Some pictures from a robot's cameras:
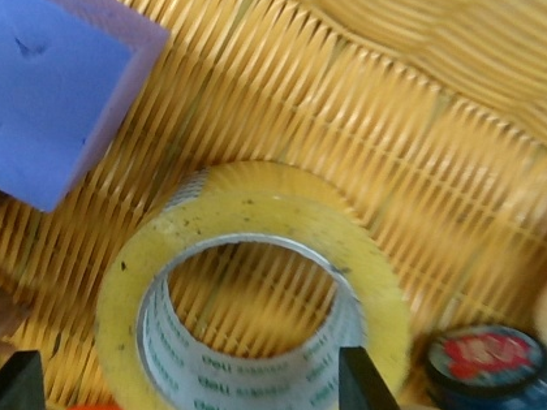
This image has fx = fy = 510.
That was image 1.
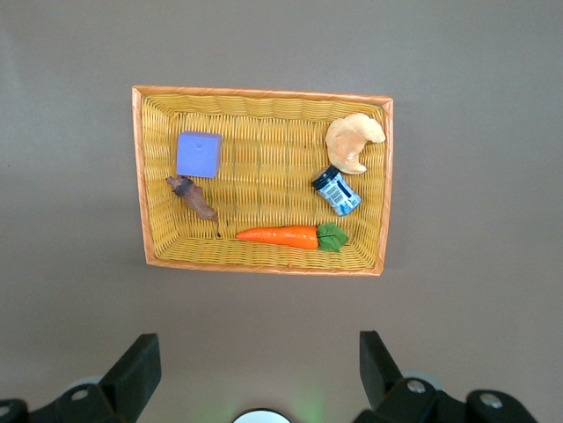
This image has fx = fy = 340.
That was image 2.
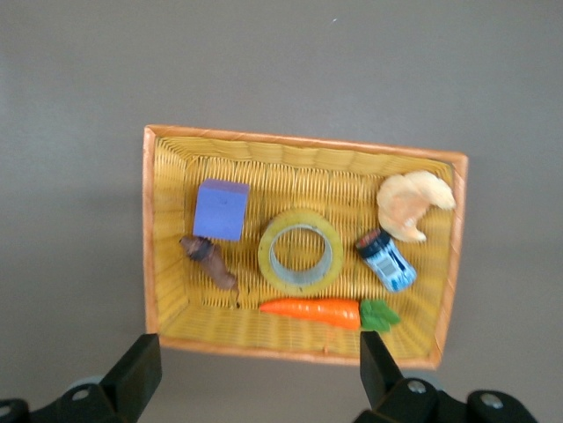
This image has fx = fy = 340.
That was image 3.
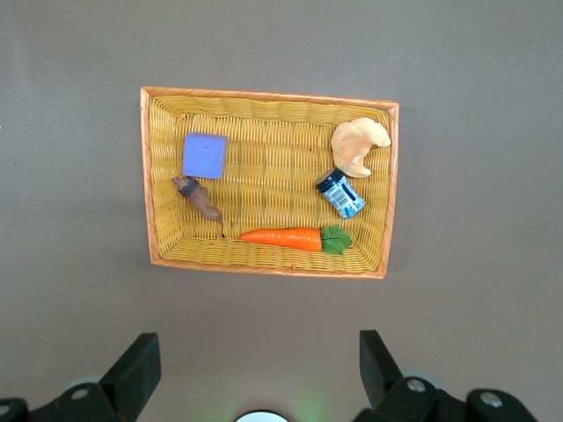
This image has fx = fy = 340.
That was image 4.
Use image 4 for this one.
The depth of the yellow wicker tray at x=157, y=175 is 53.9 centimetres.
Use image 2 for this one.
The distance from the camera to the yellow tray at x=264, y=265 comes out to 56.2 centimetres.
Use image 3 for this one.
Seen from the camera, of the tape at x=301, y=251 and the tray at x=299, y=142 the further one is the tape.
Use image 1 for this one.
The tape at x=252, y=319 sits 22.3 centimetres from the camera.
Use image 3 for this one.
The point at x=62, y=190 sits 47.6 centimetres from the camera.
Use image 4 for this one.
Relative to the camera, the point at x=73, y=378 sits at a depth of 66.9 centimetres.
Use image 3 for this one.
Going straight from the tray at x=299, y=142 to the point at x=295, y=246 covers 15.6 centimetres.
